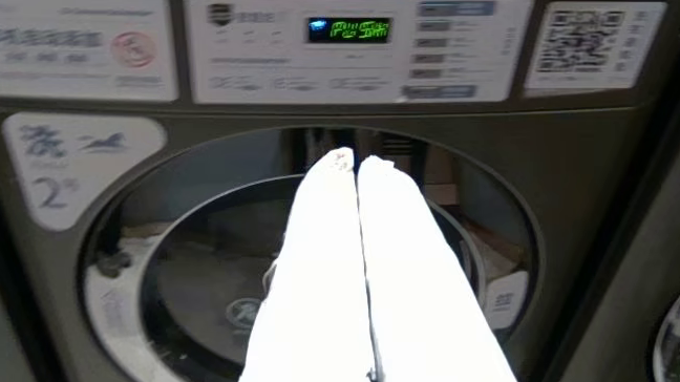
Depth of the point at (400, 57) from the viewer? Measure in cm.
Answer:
59.6 cm
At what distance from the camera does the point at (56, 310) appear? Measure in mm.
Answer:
812 mm
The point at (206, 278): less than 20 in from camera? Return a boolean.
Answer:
false
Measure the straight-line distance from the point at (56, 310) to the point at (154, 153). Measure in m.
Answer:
0.299 m
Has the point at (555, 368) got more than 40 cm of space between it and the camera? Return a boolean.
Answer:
true
